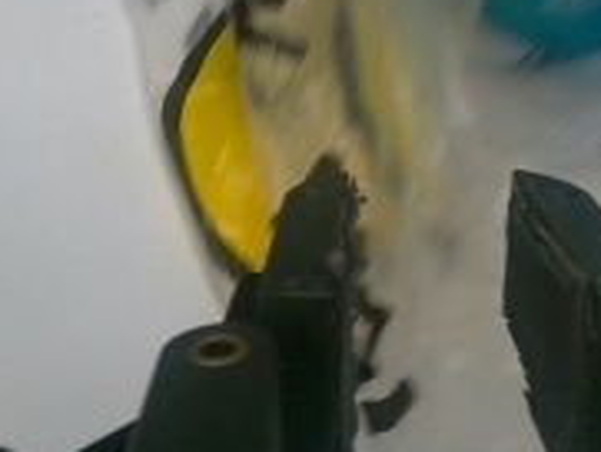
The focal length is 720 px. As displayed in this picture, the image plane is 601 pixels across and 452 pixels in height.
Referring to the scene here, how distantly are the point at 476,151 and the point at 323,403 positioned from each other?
108 millimetres

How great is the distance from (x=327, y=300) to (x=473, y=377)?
7.6cm

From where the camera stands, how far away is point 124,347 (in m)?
0.166

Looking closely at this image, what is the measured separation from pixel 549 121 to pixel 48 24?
147 millimetres

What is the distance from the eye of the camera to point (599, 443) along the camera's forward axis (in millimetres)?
73

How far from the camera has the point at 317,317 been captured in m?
0.075

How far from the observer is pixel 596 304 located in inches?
2.74

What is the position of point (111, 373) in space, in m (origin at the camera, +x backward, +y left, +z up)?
(-0.163, 0.040, -0.032)

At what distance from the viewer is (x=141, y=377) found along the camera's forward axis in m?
0.162

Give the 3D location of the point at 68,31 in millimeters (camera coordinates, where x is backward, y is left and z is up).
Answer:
(-215, 67, 57)

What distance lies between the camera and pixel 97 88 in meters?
0.203

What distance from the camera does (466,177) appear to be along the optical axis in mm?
167

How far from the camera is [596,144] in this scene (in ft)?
0.541

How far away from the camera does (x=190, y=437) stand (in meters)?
0.061

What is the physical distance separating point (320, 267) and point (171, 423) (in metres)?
0.025

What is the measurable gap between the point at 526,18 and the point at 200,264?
0.326ft

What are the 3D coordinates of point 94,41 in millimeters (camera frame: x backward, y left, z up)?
(-211, 58, 53)
